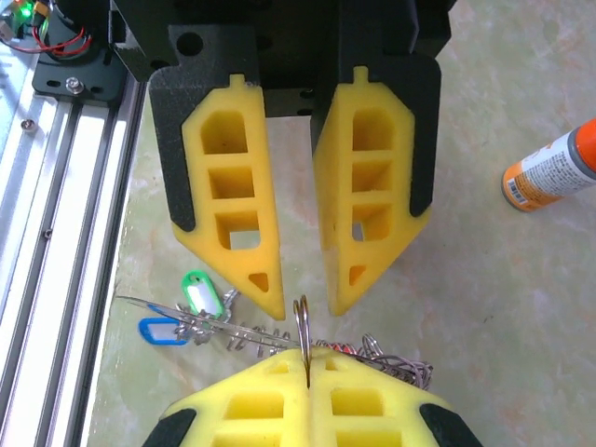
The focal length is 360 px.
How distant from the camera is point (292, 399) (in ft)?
0.219

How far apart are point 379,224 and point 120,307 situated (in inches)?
9.75

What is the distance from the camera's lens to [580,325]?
14.16 inches

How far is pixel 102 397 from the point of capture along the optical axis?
0.854 ft

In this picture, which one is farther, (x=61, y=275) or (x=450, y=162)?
(x=450, y=162)

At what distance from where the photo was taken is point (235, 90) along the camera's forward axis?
3.36 inches

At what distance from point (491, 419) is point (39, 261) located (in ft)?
1.306

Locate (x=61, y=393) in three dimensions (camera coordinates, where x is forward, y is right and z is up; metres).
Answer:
(0.258, -0.172, -0.122)

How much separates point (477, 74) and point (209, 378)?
1.430ft

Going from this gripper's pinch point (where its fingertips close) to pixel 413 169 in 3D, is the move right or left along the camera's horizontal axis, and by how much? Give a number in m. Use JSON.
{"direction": "right", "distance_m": 0.027}

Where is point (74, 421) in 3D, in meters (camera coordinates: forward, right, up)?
(0.254, -0.160, -0.140)

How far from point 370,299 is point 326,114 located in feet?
0.792

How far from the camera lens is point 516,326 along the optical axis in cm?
34.5

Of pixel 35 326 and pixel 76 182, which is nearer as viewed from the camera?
pixel 35 326

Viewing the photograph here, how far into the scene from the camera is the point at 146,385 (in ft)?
0.878

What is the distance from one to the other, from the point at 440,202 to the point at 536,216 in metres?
0.115

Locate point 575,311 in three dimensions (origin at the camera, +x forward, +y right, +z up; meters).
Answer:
(0.363, 0.278, -0.088)

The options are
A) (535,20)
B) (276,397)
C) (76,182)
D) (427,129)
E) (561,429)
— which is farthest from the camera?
(535,20)

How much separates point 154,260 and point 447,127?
32.8 cm

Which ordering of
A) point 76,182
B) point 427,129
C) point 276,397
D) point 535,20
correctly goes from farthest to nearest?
point 535,20
point 76,182
point 427,129
point 276,397

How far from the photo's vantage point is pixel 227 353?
28.5 cm

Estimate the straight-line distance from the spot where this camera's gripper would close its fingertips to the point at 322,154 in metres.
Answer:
0.064

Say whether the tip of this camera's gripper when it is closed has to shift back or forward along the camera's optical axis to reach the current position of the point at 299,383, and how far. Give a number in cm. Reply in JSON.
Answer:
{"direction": "back", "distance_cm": 2.1}

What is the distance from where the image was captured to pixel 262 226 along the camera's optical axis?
92mm

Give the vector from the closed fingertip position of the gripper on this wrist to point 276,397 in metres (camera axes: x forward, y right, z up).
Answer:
(-0.022, -0.007, 0.002)

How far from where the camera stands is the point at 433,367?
31.6 cm

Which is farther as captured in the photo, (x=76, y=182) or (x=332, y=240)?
(x=76, y=182)
